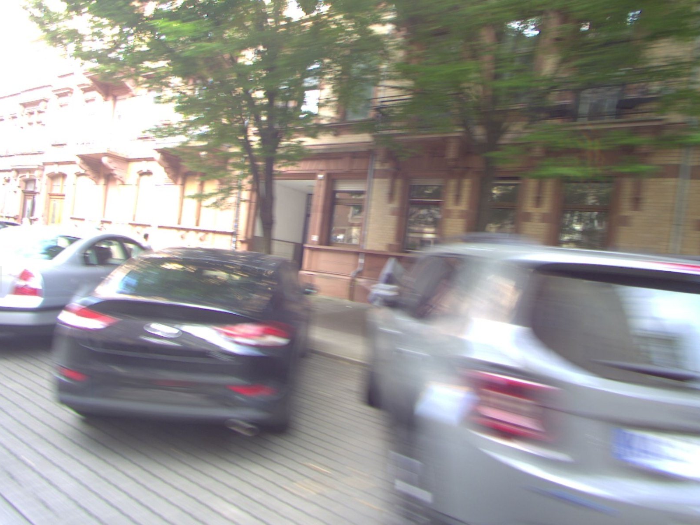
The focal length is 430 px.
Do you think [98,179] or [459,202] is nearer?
[459,202]

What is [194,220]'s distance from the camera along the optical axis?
1705 cm

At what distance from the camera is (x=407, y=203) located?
1239 cm

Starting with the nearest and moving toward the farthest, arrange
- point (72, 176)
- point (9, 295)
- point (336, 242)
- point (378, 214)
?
point (9, 295) → point (378, 214) → point (336, 242) → point (72, 176)

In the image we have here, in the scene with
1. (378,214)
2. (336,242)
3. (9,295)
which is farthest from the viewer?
(336,242)

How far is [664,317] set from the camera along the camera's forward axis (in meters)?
1.44

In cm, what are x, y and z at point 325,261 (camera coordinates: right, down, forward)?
(-78, -1, 1367)

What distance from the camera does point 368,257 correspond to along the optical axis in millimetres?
12764

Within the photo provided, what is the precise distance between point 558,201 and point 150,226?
16.1m

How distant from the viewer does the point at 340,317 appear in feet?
31.7

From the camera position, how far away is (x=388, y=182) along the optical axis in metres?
12.6

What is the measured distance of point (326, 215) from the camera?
45.8 feet

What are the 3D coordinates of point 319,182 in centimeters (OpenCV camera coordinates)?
(-99, -250, 1404)

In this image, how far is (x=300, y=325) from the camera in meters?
3.57

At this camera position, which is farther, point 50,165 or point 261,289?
point 50,165

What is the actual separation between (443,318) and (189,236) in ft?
54.4

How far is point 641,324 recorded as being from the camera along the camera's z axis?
1.56m

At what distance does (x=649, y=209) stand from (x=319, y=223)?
8732mm

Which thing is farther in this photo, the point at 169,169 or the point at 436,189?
the point at 169,169

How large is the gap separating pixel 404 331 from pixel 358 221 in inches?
501

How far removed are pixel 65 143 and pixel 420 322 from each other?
86.9ft

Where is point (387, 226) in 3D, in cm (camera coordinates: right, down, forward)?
(109, -99, 1247)

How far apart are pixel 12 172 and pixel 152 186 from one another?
13.4 metres
